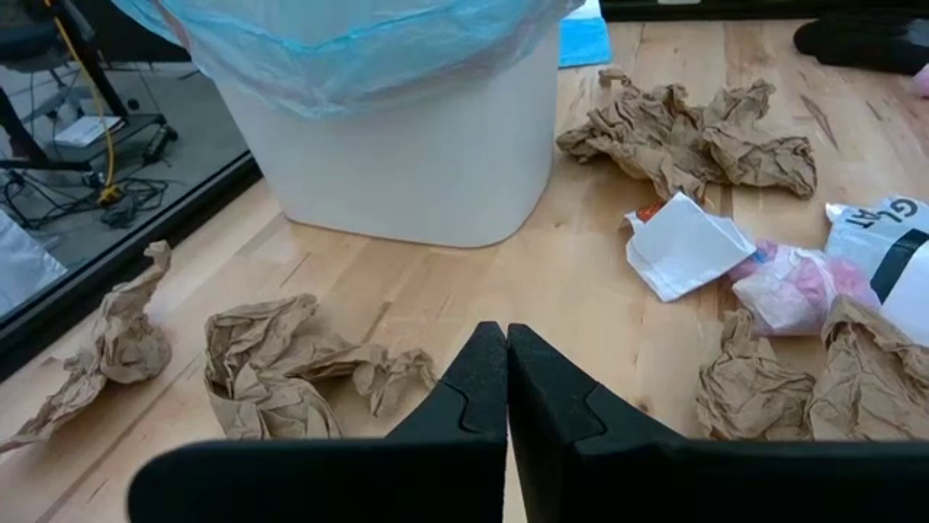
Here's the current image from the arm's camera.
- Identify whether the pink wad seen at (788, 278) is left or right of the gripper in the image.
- right
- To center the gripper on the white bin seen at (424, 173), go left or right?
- left
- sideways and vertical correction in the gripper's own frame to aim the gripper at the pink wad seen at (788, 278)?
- 139 mm to the right, then 24 mm down
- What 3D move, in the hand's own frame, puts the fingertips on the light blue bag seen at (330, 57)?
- 71 mm to the left, then 71 mm up, then 128 mm forward
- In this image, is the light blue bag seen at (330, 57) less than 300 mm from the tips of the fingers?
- yes
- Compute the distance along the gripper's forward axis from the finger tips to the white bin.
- 171 mm
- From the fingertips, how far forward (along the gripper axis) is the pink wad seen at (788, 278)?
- 106 mm
